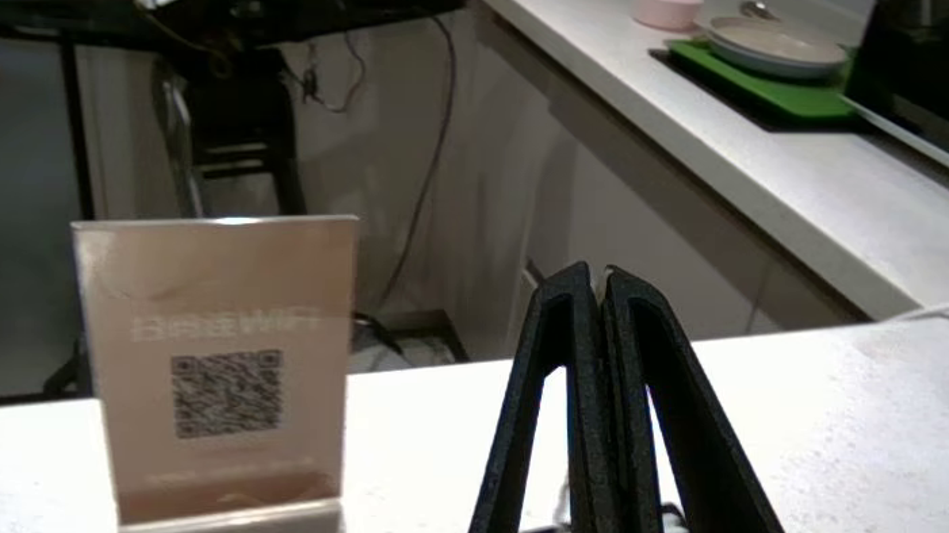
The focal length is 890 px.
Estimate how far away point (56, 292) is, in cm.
173.6
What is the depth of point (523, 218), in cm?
154.3
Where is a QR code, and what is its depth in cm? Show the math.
Location: (228, 401)
Endpoints: (174, 398), (280, 390)
Apparent size = sqrt((280 - 174)^2 + (398 - 390)^2) = 106 px
Real size: about 4.3 cm
Distance from the camera = focal length * real size / apparent size = 890 * 4.3 / 106 = 36.1 cm
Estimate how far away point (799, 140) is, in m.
1.02
